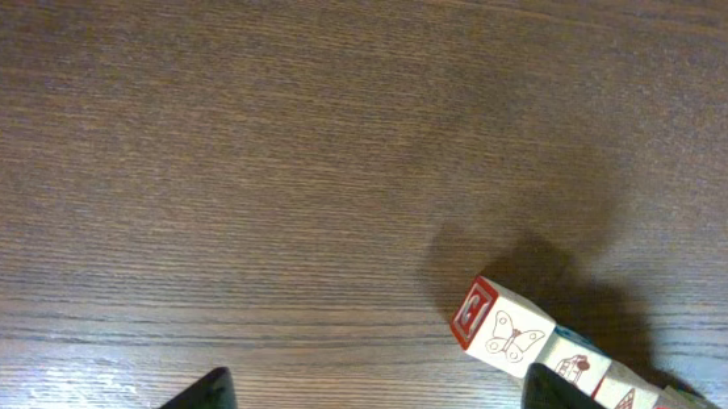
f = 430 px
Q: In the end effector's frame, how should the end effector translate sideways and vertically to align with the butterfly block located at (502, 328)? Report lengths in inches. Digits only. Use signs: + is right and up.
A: 2.0, -1.7
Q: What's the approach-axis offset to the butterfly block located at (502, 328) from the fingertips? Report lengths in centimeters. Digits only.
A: 7.6
